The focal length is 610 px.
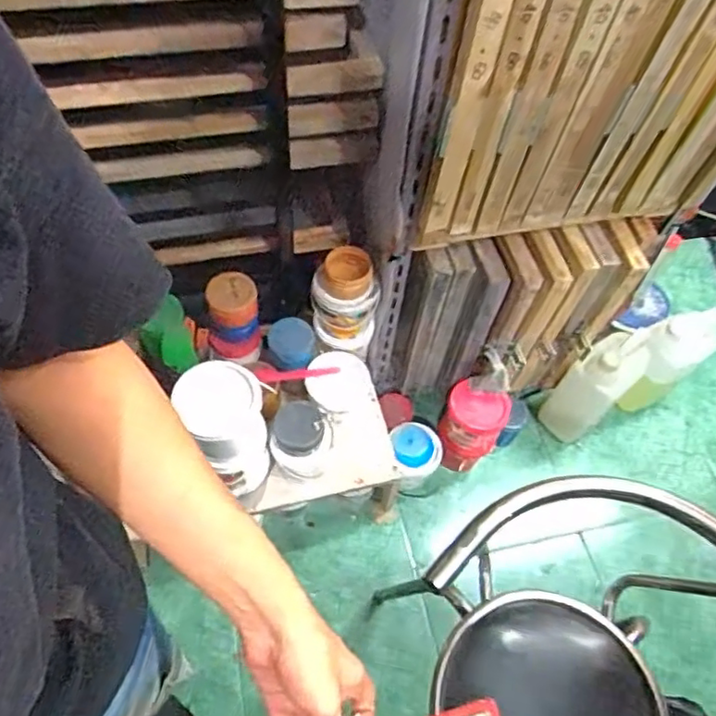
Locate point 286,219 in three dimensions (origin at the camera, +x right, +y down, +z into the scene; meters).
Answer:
(-0.137, -0.265, 1.171)

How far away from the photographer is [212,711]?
1221 millimetres

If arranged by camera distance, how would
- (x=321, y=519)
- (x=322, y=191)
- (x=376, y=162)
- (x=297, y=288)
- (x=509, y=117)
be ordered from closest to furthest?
(x=509, y=117) < (x=376, y=162) < (x=322, y=191) < (x=297, y=288) < (x=321, y=519)

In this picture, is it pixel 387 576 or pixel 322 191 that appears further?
pixel 387 576

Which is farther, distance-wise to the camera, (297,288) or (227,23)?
(297,288)

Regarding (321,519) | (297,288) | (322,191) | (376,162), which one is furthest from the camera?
(321,519)

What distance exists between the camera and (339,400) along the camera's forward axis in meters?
1.202

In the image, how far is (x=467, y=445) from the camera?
4.551ft

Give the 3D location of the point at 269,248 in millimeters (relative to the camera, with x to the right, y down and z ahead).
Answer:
(-176, -218, 1215)

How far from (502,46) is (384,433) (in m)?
0.802

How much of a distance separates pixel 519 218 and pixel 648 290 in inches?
29.23

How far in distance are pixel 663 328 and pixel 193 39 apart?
1144 millimetres

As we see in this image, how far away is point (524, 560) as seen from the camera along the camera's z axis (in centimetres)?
146.8

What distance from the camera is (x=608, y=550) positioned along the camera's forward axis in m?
1.450

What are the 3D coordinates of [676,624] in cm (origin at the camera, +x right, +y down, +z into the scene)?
(71.9, 60.2, 137.9)

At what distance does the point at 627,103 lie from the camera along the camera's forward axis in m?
0.862

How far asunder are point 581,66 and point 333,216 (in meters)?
0.562

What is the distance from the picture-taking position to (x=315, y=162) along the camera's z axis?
1.051 meters

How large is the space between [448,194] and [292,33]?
0.326 metres

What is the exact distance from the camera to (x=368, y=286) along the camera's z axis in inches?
45.26

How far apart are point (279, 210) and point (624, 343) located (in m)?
0.786

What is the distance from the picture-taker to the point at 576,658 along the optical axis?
2.938 ft

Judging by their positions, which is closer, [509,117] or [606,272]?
[509,117]
